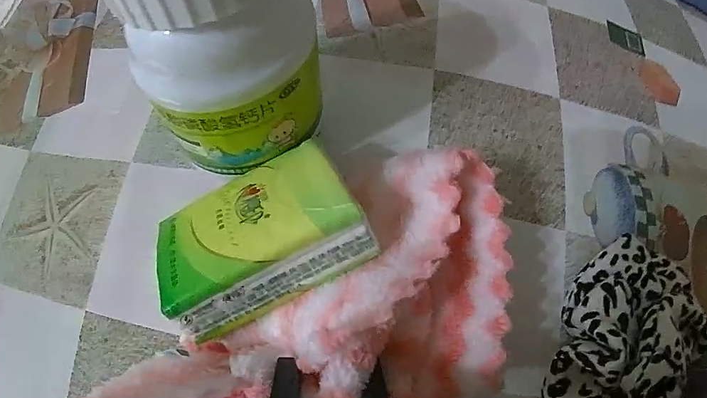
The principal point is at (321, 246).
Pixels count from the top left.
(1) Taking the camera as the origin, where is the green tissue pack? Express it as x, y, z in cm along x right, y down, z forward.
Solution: -1.0, -0.9, 11.9
